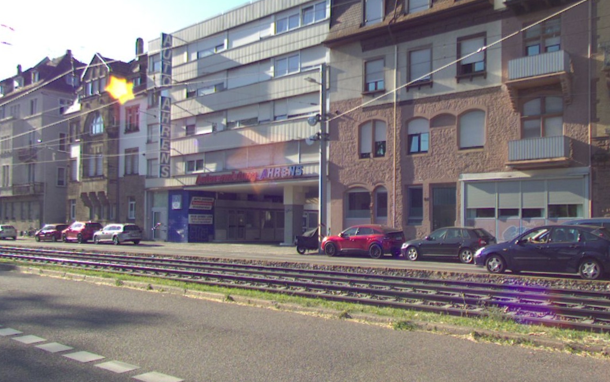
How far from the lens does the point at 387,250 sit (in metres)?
25.6

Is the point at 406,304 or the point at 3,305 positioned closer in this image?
the point at 3,305

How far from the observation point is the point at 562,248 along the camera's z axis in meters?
15.3

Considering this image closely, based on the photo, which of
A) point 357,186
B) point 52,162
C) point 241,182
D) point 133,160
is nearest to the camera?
point 357,186

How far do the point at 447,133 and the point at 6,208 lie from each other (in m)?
56.8

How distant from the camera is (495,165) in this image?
26.9m

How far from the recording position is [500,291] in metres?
12.1

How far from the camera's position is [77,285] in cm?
1277

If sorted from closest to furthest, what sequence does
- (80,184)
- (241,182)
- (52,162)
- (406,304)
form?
(406,304) → (241,182) → (80,184) → (52,162)

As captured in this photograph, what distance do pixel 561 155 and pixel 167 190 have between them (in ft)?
99.1

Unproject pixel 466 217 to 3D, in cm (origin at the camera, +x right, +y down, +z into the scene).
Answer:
(787, 127, 2788)

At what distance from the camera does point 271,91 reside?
123 ft

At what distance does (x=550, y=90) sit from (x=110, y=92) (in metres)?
37.6

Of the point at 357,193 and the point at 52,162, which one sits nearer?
the point at 357,193

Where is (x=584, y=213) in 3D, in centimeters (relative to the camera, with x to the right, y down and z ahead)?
(1183, 95, 2411)

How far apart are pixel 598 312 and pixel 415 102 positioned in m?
21.8

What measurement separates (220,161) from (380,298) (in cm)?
3043

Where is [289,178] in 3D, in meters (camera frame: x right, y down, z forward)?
(-0.97, -0.75, 35.97)

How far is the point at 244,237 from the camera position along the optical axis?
47.3 metres

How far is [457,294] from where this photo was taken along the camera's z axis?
12.7 m

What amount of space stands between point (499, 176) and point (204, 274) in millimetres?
15691

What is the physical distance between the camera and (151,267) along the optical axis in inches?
823

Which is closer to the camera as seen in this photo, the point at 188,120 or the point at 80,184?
the point at 188,120
